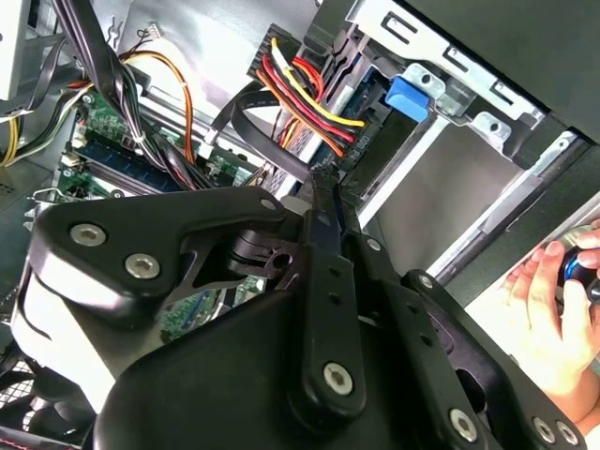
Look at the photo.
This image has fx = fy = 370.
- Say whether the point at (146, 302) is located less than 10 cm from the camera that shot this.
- yes
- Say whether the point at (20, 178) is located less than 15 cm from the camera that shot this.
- no
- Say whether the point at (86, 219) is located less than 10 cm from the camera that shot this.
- yes
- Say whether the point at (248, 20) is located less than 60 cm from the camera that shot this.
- yes
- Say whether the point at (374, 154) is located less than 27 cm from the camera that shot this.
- yes
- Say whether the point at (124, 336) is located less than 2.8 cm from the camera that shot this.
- no
